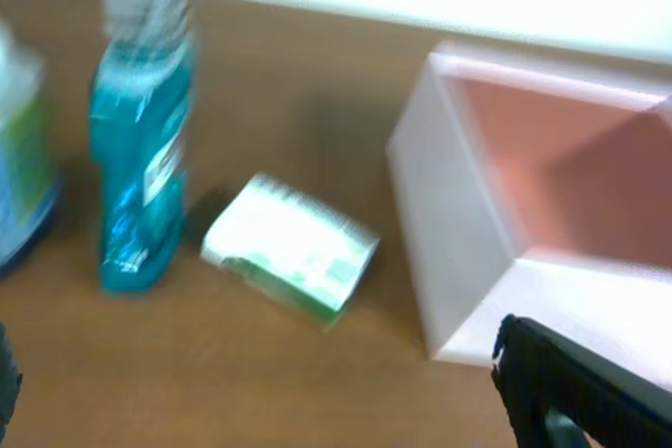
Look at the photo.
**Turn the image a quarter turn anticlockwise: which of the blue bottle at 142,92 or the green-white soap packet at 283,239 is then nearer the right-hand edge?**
the green-white soap packet

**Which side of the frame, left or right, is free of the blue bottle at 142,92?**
right

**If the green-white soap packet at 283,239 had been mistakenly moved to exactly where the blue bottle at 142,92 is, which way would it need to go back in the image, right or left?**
right

